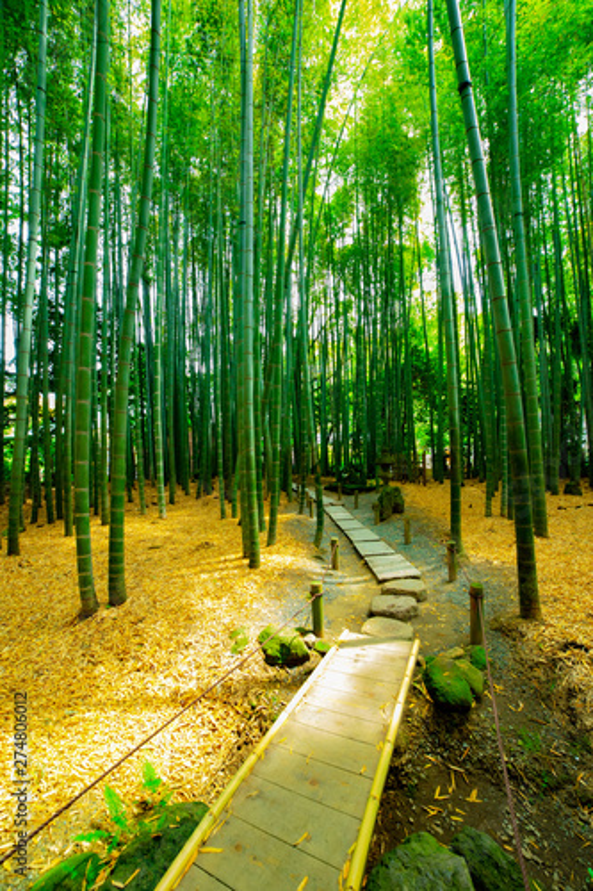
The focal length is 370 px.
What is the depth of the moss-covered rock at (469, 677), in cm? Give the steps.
Edges: (455, 659), (480, 698)
Real size ≈ 25.8 cm
Apparent size = √((480 - 455)² + (698 - 659)²) = 46 px
Distance = focal length × real size / apparent size = 370 × 25.8 / 46 = 207.5 cm
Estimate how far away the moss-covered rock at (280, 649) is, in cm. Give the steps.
Edges: (261, 648), (308, 648)
Real size ≈ 28.6 cm
Apparent size = 308 - 261 = 47 px
Distance = focal length × real size / apparent size = 370 × 28.6 / 47 = 225.1 cm
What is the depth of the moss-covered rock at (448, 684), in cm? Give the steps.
Edges: (433, 657), (460, 711)
Real size ≈ 32.2 cm
Apparent size = √((460 - 433)² + (711 - 657)²) = 60 px
Distance = focal length × real size / apparent size = 370 × 32.2 / 60 = 198.6 cm
